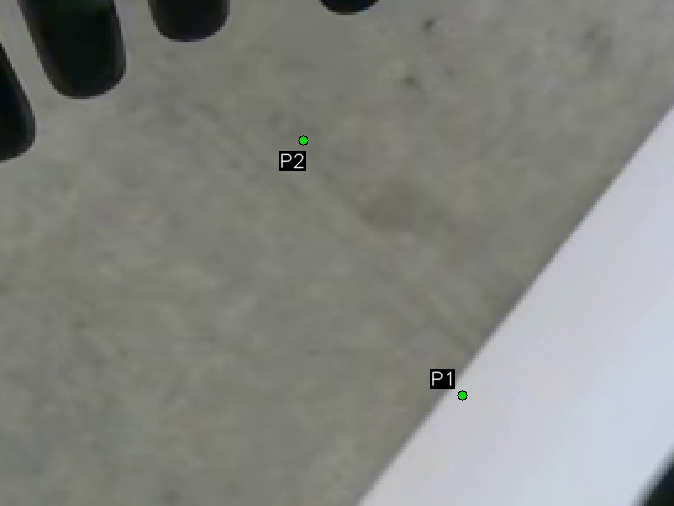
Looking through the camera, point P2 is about 0.641 m away.
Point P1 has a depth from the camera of 0.624 m.
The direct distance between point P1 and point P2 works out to 0.194 m.
